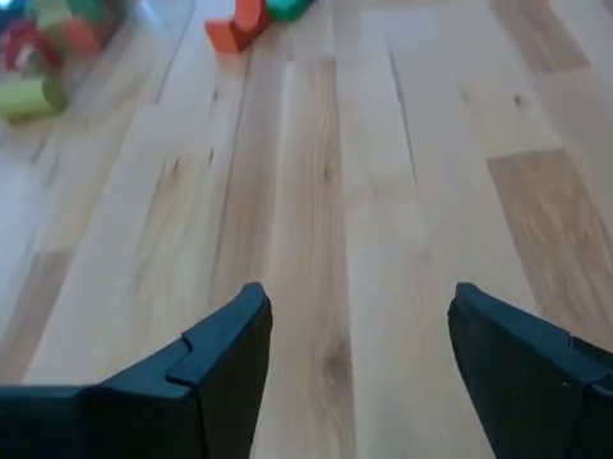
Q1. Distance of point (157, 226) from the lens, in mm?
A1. 270

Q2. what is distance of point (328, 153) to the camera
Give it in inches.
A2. 11

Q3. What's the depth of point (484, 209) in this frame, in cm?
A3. 22

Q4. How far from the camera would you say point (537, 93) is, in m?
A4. 0.27

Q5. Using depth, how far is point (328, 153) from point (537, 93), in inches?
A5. 6

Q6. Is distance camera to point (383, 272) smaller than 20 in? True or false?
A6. true

